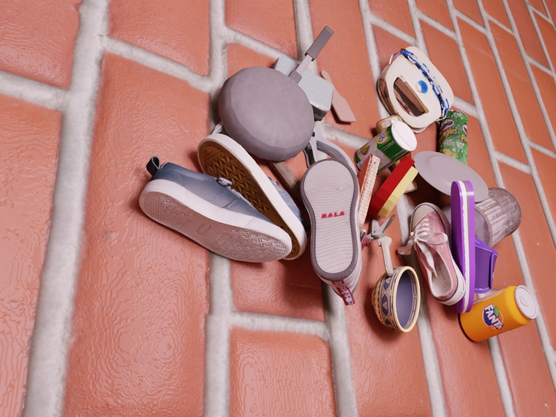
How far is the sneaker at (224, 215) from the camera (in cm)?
83.1
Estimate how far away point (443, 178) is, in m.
1.220
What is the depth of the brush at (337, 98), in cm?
120.6
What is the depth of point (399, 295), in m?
0.968
